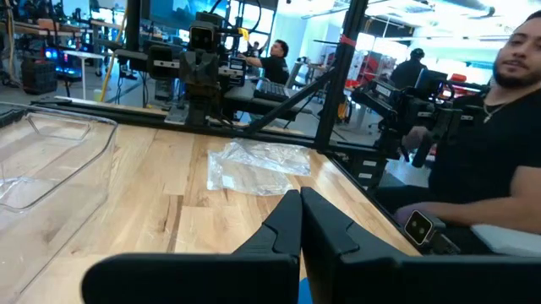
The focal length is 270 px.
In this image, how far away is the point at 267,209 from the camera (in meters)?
0.456

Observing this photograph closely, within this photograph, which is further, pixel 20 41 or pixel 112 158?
pixel 20 41

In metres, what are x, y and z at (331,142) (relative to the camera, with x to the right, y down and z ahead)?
(0.182, -0.038, 0.841)

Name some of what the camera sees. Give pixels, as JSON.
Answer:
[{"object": "person", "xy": [489, 152]}]

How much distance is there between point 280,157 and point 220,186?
0.721 ft

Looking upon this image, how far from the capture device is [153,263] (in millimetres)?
35

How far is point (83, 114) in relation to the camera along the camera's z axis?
0.657 meters

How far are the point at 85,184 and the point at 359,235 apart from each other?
0.459 metres

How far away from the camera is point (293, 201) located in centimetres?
9.0

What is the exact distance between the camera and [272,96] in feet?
3.754

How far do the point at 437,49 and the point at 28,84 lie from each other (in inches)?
237.16

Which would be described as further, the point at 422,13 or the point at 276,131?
the point at 422,13

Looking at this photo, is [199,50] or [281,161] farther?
[281,161]

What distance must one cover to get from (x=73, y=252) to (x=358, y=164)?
751mm

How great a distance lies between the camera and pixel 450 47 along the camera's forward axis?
4533mm

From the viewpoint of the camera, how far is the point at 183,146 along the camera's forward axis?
0.625 meters

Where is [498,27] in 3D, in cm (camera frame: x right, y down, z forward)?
(348.0, -196.4, 417.3)

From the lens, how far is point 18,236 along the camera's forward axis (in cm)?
29.7
